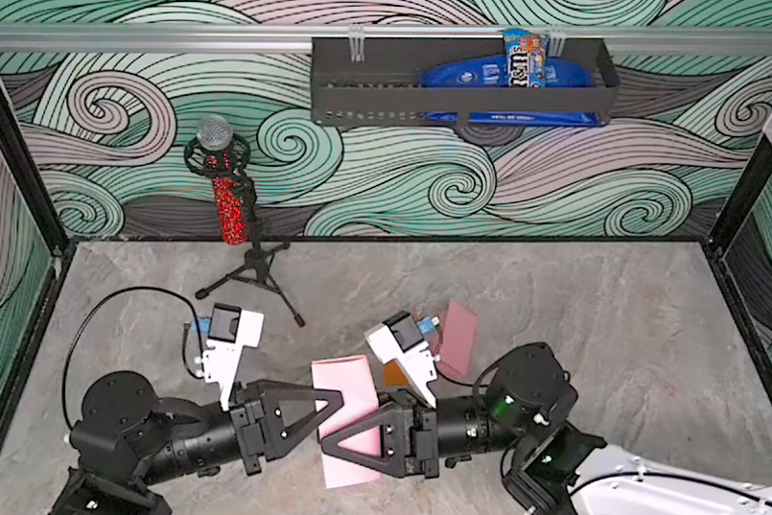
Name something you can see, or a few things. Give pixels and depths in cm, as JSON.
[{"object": "microphone on tripod", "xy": [215, 151], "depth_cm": 101.6}, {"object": "blue snack packet", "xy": [526, 64], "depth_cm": 91.7}]
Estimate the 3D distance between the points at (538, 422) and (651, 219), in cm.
80.2
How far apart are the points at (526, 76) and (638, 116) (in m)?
0.283
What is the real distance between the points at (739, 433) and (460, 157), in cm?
59.6
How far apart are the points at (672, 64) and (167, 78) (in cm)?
74.7
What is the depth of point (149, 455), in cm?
57.6
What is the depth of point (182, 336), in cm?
63.2
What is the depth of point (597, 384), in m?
1.046
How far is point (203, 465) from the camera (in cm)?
61.8
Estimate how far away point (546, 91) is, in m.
0.908
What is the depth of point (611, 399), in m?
1.026
